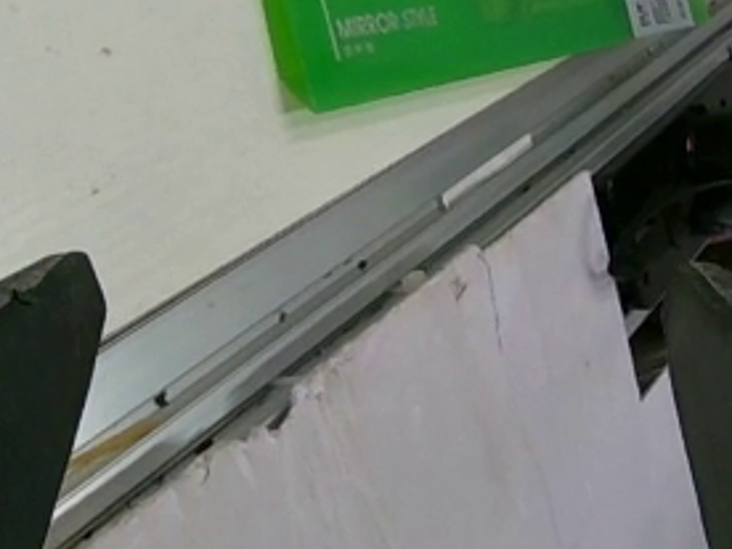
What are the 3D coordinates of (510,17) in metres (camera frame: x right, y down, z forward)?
(0.059, -0.105, 0.414)

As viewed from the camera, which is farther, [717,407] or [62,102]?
[62,102]

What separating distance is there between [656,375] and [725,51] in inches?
8.15

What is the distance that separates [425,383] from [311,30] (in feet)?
0.422

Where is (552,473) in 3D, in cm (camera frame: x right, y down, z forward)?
(7.7, 8.1, 43.6)

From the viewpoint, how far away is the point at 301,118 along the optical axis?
0.334 meters

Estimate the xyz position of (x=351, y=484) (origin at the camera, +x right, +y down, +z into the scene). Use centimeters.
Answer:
(-0.4, 6.6, 34.1)

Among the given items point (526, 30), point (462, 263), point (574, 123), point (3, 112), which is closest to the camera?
point (3, 112)

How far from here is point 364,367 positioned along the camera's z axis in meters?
0.346

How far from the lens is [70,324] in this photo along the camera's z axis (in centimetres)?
14.4

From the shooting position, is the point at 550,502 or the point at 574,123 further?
the point at 574,123

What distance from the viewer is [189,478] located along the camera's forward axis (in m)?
0.293

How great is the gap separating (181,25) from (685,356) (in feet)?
0.673

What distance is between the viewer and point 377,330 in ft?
1.156

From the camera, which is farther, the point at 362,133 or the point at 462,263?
the point at 462,263

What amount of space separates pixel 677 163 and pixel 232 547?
1.049 feet

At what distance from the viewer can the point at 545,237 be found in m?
0.433

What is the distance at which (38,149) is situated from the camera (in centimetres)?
26.5

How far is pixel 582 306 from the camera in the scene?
456 mm

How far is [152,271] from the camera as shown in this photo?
290 millimetres

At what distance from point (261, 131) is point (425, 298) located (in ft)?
0.295

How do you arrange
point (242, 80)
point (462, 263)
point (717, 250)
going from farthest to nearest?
point (717, 250), point (462, 263), point (242, 80)
